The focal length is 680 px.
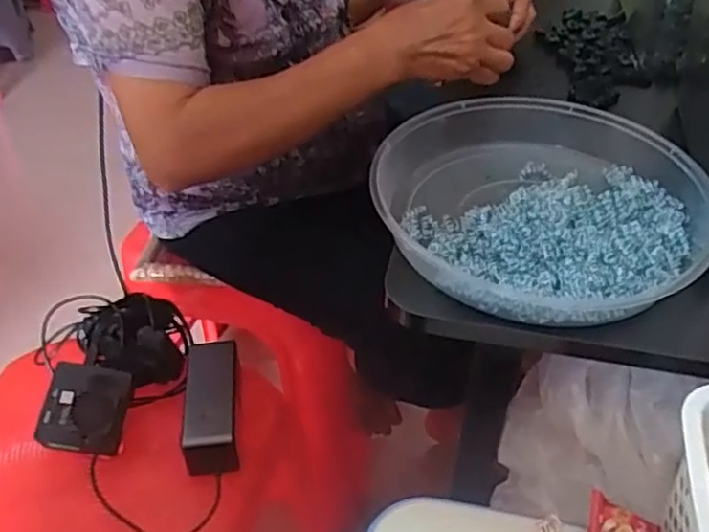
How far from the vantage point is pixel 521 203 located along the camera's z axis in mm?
454

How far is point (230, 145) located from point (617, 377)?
1.174 ft

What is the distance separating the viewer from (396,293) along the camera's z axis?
1.482 ft

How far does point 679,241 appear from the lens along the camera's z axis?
18.28 inches

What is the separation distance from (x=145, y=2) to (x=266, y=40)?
0.140 metres

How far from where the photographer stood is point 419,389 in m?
0.958

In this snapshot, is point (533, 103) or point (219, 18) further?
point (219, 18)

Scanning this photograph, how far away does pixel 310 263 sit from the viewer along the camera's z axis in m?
0.836

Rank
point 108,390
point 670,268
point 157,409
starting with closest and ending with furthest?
point 670,268, point 108,390, point 157,409

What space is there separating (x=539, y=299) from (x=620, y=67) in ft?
1.356

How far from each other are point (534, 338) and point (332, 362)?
0.613m

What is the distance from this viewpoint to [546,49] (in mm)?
736

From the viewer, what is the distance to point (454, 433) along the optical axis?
3.966ft

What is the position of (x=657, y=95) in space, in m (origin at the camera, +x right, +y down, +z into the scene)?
(0.307, -0.173, 0.678)

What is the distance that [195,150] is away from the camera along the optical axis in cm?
58.1

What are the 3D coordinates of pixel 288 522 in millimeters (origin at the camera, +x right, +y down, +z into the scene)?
(-97, 379, 1013)

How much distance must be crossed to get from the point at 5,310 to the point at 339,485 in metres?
1.135

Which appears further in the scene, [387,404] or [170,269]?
[387,404]

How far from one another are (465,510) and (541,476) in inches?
3.11

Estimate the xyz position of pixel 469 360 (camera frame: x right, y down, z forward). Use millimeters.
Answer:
(156, 128, 922)

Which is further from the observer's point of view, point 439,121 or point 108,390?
point 108,390

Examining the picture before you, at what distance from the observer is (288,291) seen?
2.769 ft

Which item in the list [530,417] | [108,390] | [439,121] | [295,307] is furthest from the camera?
[295,307]
